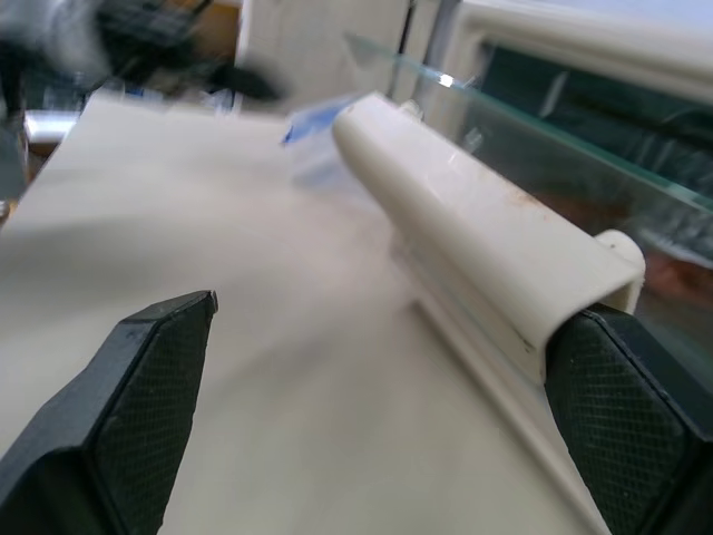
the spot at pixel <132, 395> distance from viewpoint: 63 millimetres.
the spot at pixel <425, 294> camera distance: 336 millimetres.
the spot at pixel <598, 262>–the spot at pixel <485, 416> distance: 183 millimetres.
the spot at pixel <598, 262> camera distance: 87 millimetres.
